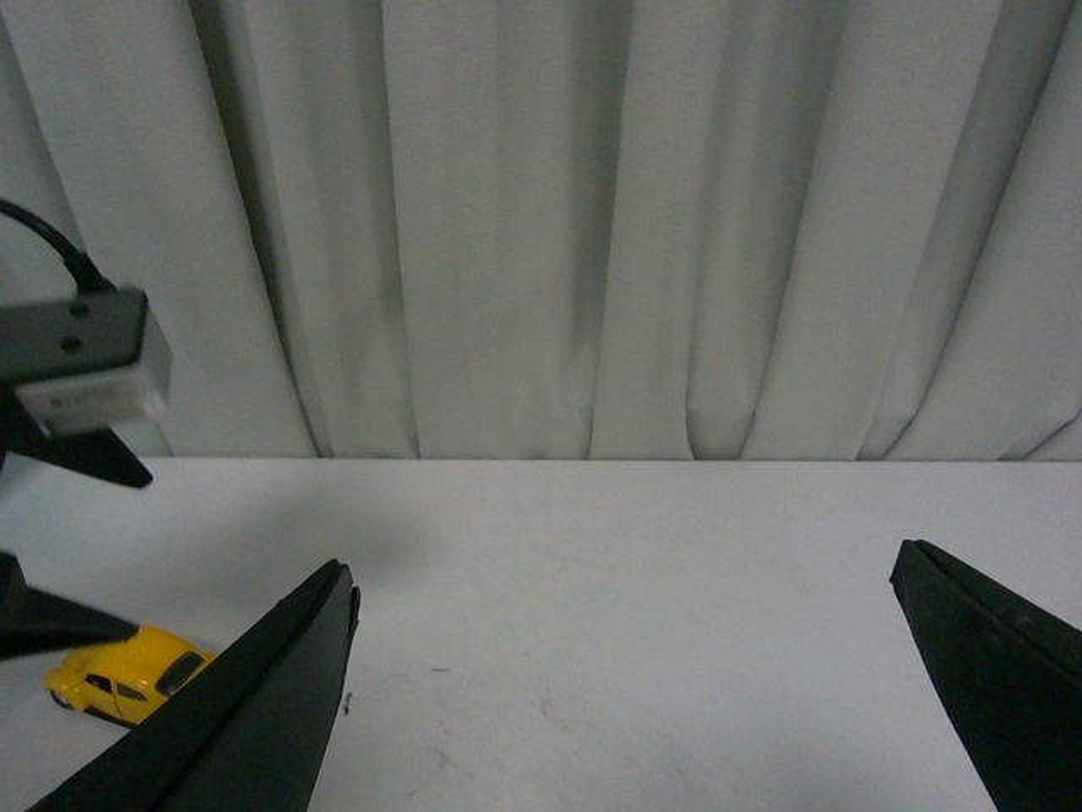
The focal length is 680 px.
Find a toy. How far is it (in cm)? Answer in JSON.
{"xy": [119, 679], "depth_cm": 35.2}
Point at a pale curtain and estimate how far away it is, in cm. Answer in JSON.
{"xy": [558, 222], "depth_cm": 46.1}
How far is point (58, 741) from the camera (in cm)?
36.8
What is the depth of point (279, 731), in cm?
7.8
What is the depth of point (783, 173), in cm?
44.9
